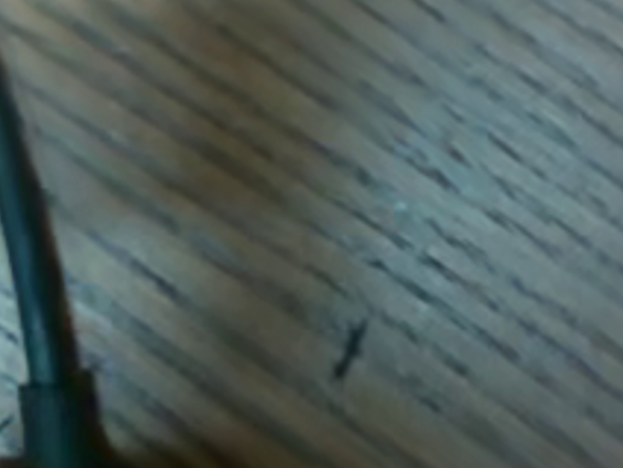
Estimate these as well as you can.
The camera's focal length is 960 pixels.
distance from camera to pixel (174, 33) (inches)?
3.9 inches
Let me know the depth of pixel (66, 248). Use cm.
9.8 centimetres
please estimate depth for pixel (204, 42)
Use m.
0.099 metres
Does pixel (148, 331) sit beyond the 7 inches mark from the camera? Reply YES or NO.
NO
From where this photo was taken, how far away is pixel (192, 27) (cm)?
9.9 centimetres
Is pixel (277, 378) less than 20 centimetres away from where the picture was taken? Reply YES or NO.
YES
